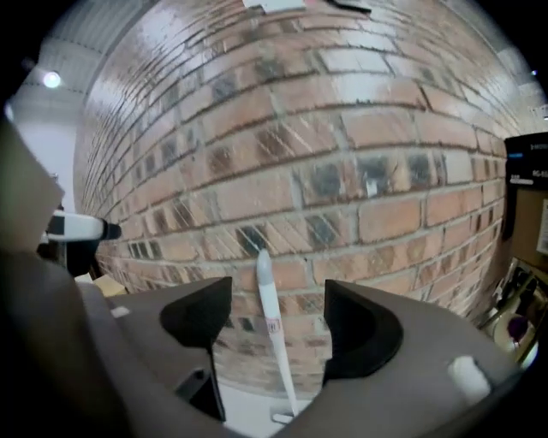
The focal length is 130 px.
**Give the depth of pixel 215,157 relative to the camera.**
Roughly 6.6 in.

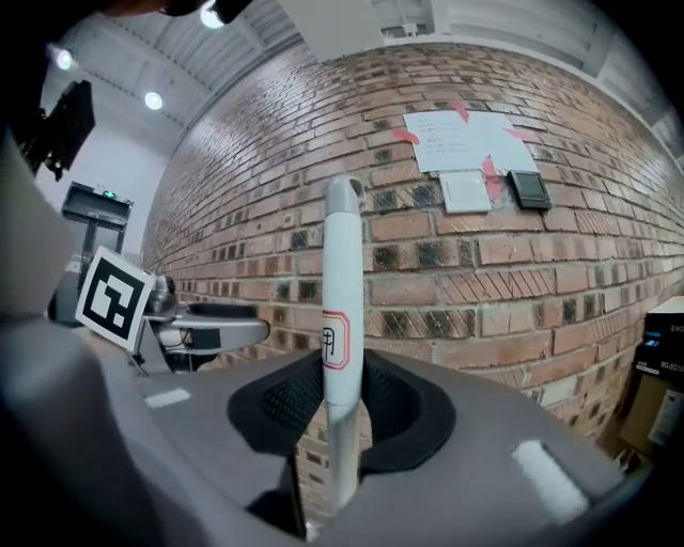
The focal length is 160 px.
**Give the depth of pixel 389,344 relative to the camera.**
Roughly 10.7 in.

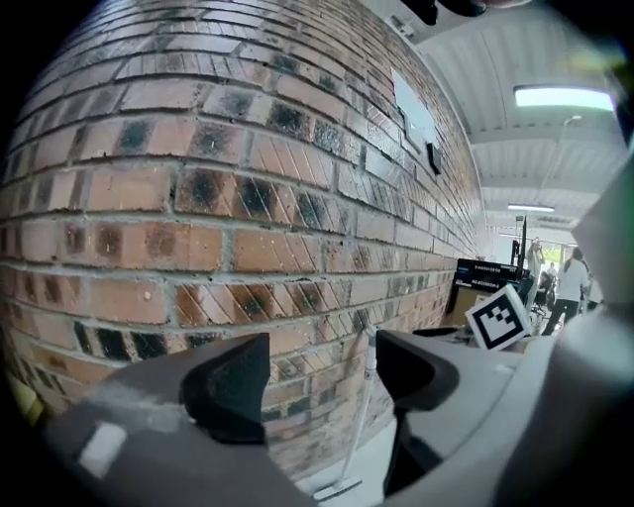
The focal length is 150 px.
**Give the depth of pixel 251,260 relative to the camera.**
Roughly 6.3 in.

